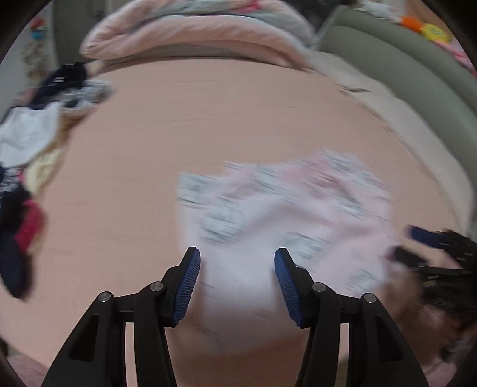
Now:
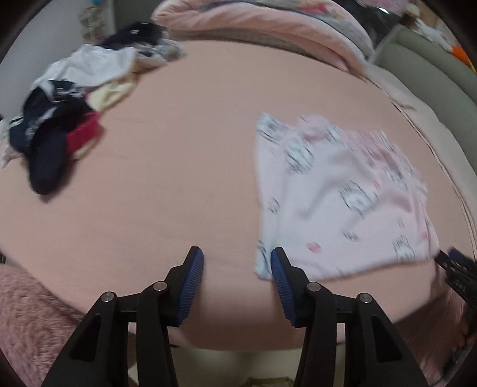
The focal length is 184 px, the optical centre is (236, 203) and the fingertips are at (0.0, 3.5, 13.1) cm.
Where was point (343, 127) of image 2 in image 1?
[280, 160]
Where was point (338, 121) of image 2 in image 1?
[275, 150]
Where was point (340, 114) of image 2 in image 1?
[279, 135]
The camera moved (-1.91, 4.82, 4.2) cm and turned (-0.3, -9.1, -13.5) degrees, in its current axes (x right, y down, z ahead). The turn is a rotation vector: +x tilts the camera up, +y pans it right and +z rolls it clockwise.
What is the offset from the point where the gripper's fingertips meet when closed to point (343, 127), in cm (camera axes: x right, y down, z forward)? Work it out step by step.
In image 1: (280, 160)
Lens distortion: too large to triangulate
Depth by eye ~ 18.8 cm
Right of the camera ~ 13.5 cm
Down from the camera ~ -9.6 cm
Offset = (right, down, depth) - fingertips = (13.5, -9.6, 18.8) - (0.0, 3.5, 13.1) = (13.5, -13.1, 5.7) cm
Between the fingers? no
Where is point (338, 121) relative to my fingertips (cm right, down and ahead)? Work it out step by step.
In image 1: (275, 150)
Lens distortion: too large to triangulate
Depth by eye ~ 19.5 cm
Right of the camera ~ 13.3 cm
Down from the camera ~ -10.7 cm
Offset = (right, down, depth) - fingertips = (13.3, -10.7, 19.5) - (0.0, 3.5, 13.1) = (13.3, -14.2, 6.4) cm
Between the fingers? no
